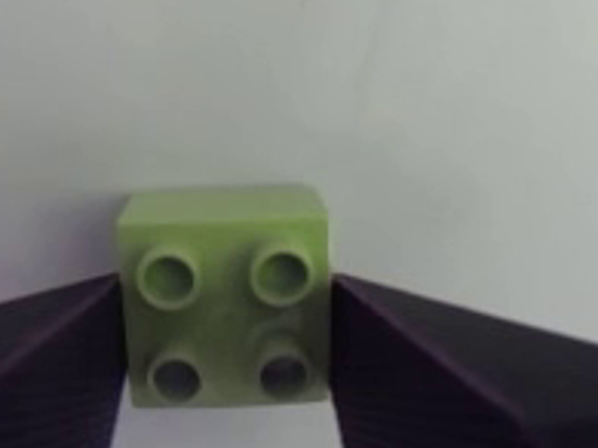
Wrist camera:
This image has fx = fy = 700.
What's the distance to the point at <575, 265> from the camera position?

13.1 centimeters

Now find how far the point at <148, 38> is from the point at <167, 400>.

5.9 centimeters

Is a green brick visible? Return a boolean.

True

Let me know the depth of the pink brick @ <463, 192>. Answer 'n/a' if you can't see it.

n/a

